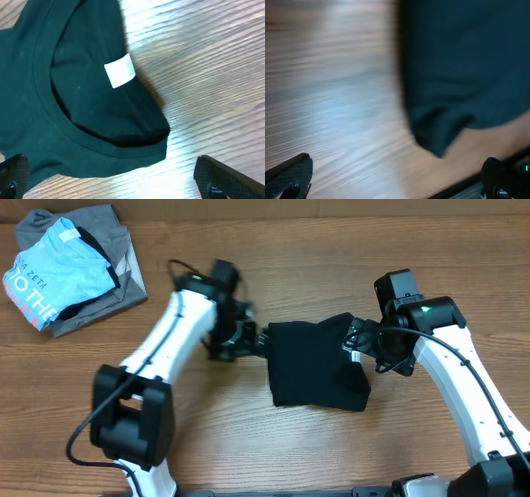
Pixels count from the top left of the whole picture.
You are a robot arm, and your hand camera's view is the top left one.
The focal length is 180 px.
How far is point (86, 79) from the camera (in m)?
0.223
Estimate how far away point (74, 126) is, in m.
0.244
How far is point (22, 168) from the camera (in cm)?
8.9
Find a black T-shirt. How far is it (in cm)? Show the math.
Position in the image: (19, 99)
Opposite edges: (19, 17), (86, 177)
Span in the image = √((86 − 19)² + (177 − 17)²) = 173 px
Real span ≈ 23.7 cm
Distance = focal length × real span ÷ span in the image = 180 × 23.7 ÷ 173 = 24.7 cm
